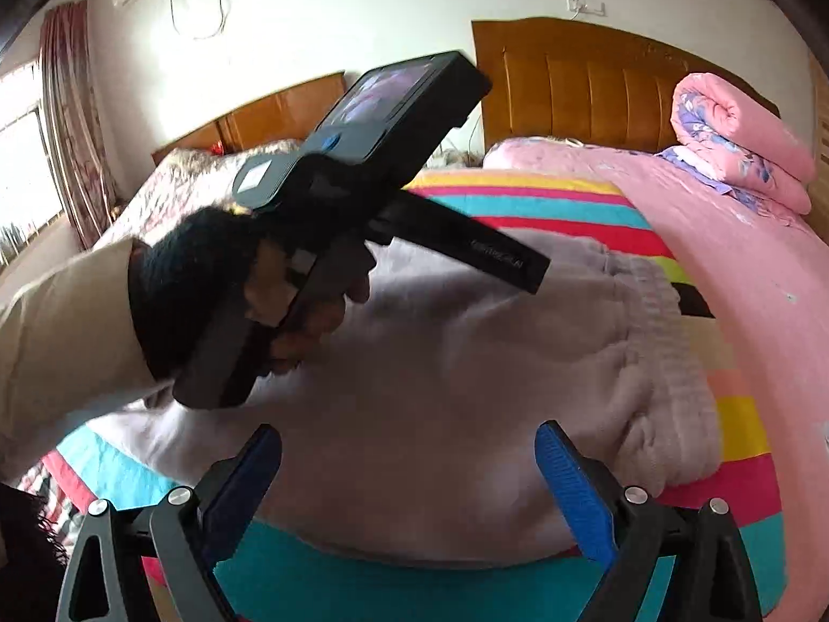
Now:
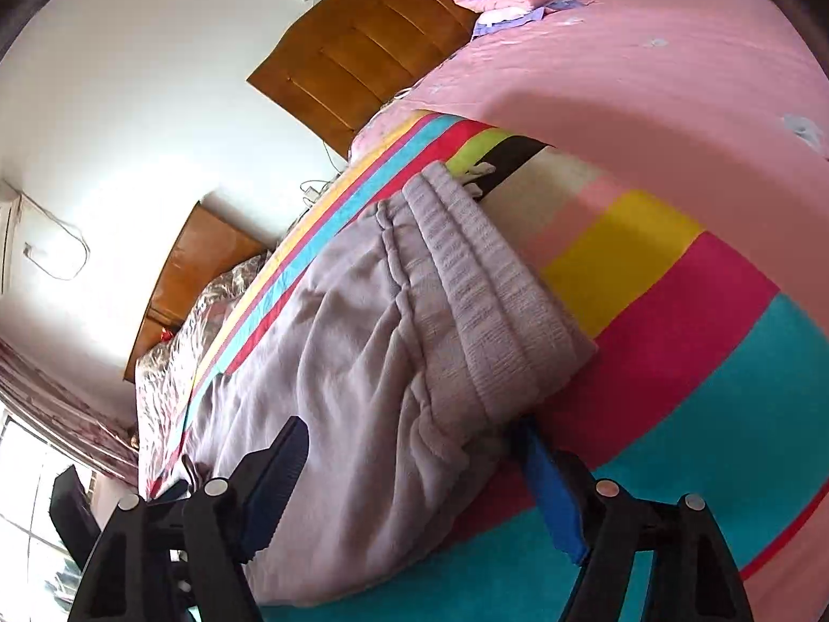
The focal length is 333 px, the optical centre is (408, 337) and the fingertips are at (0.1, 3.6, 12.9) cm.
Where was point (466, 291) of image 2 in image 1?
[679, 385]
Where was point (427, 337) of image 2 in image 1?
[653, 395]
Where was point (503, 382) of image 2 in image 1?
[694, 463]
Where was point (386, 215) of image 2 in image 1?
[614, 266]
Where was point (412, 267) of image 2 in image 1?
[635, 330]
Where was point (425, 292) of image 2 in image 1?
[648, 360]
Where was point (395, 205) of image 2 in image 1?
[621, 265]
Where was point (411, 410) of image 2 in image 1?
[638, 440]
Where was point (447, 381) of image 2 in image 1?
[665, 438]
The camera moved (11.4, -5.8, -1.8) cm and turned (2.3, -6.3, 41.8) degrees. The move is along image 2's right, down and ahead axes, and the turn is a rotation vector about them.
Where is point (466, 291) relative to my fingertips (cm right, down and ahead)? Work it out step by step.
Same point in image 1: (679, 385)
Lens distortion: too large to triangulate
Depth by eye ≈ 14.6 cm
Right of the camera = (x - centre x) · depth / focal length = (466 - 408) · 14.6 / 333 = 2.5 cm
Down from the camera = (y - centre y) · depth / focal length = (291 - 337) · 14.6 / 333 = -2.0 cm
From the fingertips = (right, down, depth) - fingertips = (2.5, -2.0, 14.6) - (0.1, 3.6, 12.9) = (2.4, -5.6, 1.7) cm
If I closed now, would that point be between the fingertips? no
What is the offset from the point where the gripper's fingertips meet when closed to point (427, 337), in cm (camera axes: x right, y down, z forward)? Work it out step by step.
Same point in image 1: (653, 395)
Lens distortion: too large to triangulate
Depth by eye ≈ 14.6 cm
Right of the camera = (x - centre x) · depth / focal length = (427 - 408) · 14.6 / 333 = 0.8 cm
Down from the camera = (y - centre y) · depth / focal length = (337 - 337) · 14.6 / 333 = 0.0 cm
From the fingertips = (right, down, depth) - fingertips = (0.8, 0.0, 14.6) - (0.1, 3.6, 12.9) = (0.7, -3.6, 1.7) cm
If I closed now, would that point be between the fingertips? no
